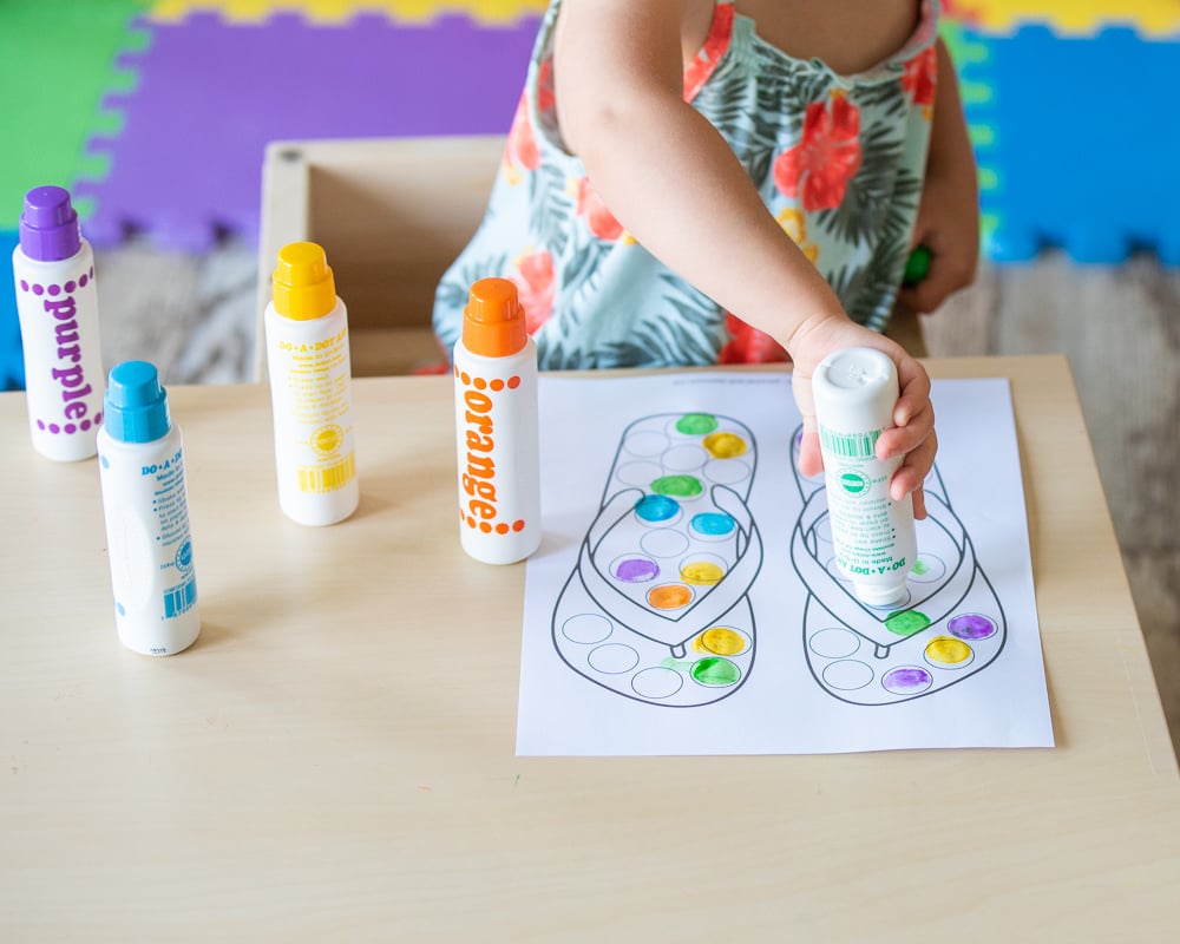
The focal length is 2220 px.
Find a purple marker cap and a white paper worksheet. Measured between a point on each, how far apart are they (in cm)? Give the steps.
Purple marker cap: pixel (48, 225), depth ≈ 97.4 cm
White paper worksheet: pixel (762, 584), depth ≈ 96.6 cm
Gap across the image ≈ 34.9 cm
Depth gap = 97.4 - 96.6 = 0.8 cm
Distance = √(gap across the image² + depth gap²) = √(34.9² + 0.8²) = 34.9 cm
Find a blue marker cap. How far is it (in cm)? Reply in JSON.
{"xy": [135, 404], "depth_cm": 86.4}
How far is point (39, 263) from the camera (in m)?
0.980
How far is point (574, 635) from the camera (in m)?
0.938
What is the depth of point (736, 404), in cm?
107.4
